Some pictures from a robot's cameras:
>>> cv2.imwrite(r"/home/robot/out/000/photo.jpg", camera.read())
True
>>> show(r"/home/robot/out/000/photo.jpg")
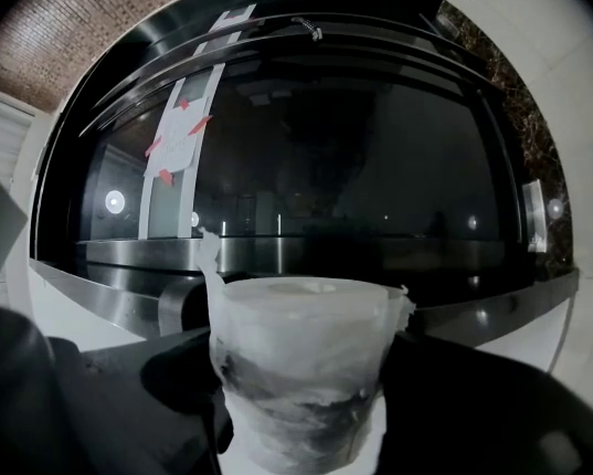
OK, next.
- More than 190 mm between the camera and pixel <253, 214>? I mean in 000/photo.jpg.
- yes
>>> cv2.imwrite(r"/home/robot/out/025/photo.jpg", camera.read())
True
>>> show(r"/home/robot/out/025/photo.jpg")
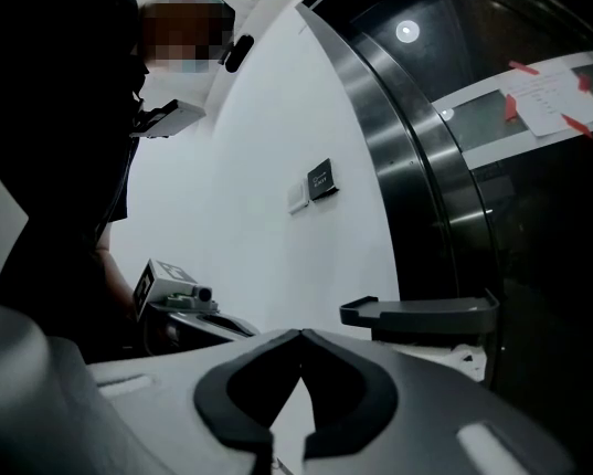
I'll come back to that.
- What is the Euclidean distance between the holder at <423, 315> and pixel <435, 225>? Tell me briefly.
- The distance of the holder at <423, 315> from pixel <435, 225> is about 131 mm.
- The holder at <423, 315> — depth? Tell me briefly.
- Along the camera's viewing axis, the holder at <423, 315> is 124 mm out.
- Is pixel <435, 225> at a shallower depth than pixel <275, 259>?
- yes
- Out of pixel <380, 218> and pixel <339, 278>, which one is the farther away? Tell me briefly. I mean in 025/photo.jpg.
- Between pixel <380, 218> and pixel <339, 278>, the object deeper in the scene is pixel <339, 278>.
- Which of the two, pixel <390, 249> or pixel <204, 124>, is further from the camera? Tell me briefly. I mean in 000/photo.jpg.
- Given pixel <390, 249> and pixel <204, 124>, the farther one from the lens is pixel <204, 124>.
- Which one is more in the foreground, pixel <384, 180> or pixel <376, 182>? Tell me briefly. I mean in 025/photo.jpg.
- In the depth comparison of pixel <384, 180> and pixel <376, 182>, the closer one is pixel <384, 180>.
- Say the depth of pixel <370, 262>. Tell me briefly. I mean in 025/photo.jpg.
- Pixel <370, 262> sits 307 mm from the camera.
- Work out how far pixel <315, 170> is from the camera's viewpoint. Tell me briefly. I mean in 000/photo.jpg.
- Pixel <315, 170> sits 411 mm from the camera.
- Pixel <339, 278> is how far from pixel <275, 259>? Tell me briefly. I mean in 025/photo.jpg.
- The segment joining pixel <275, 259> and pixel <339, 278> has a length of 267 mm.
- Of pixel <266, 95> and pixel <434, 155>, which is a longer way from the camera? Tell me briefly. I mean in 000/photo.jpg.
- For pixel <266, 95> versus pixel <434, 155>, the deeper object is pixel <266, 95>.
